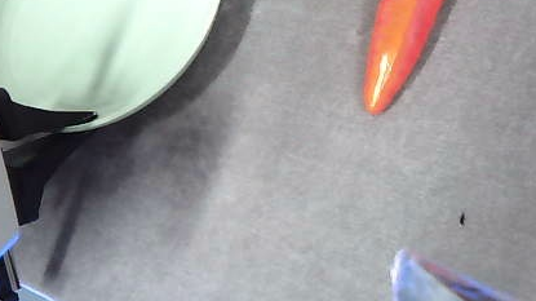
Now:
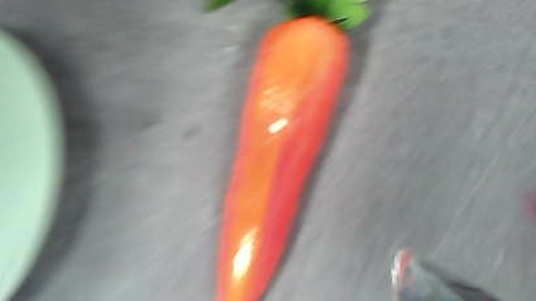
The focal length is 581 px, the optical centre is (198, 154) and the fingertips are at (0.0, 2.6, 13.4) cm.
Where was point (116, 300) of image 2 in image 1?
[275, 97]
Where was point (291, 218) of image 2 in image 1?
[430, 30]
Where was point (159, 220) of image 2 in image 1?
[311, 39]
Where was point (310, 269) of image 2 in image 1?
[444, 71]
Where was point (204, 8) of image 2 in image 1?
out of view
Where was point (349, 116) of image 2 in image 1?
out of view
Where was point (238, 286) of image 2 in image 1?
[385, 75]
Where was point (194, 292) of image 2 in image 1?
[341, 91]
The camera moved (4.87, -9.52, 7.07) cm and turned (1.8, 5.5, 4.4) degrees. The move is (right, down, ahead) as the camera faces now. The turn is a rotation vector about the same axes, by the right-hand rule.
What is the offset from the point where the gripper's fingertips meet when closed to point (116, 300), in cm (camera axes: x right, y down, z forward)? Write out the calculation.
In image 1: (275, 97)
Lens distortion: small
Without the rotation = (275, 97) rotated by (-1.8, -5.5, -4.4) degrees = (215, 112)
Shift in y = 112 - 300 = -188 px
Pixels from centre = 112 - 154 = -42 px
Depth = (focal length * move down - pixels from centre * move ahead) / shift = (581 * (-9.52) - (-42) * 7.07) / (-188) = (-5531.12 - (-296.94)) / (-188) = -5234.18 / (-188) = 27.8 cm
Right of the camera = (x - centre x) * depth / focal length = (116 - 198) * 27.8 / 581 = -3.9 cm
Down from the camera = (y - centre y) * depth / focal length = (300 - 154) * 27.8 / 581 = 7.0 cm
From the fingertips = (right, down, depth) - fingertips = (-3.9, 7.0, 27.8) - (0.0, 2.6, 13.4) = (-3.9, 4.4, 14.4) cm
Between the fingers? no
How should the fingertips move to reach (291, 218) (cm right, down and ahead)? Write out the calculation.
In image 1: (430, 30)
Lens distortion: small
Without the rotation = (430, 30) rotated by (-1.8, -5.5, -4.4) degrees = (357, 38)
Shift in y = 38 - 218 = -180 px
Pixels from centre = 38 - 154 = -116 px
Depth = (focal length * move down - pixels from centre * move ahead) / shift = (581 * (-9.52) - (-116) * 7.07) / (-180) = (-5531.12 - (-820.12)) / (-180) = -4711 / (-180) = 26.2 cm
Right of the camera = (x - centre x) * depth / focal length = (291 - 198) * 26.2 / 581 = 4.2 cm
Down from the camera = (y - centre y) * depth / focal length = (218 - 154) * 26.2 / 581 = 2.9 cm
From the fingertips = (right, down, depth) - fingertips = (4.2, 2.9, 26.2) - (0.0, 2.6, 13.4) = (4.2, 0.3, 12.8) cm
Between the fingers? no
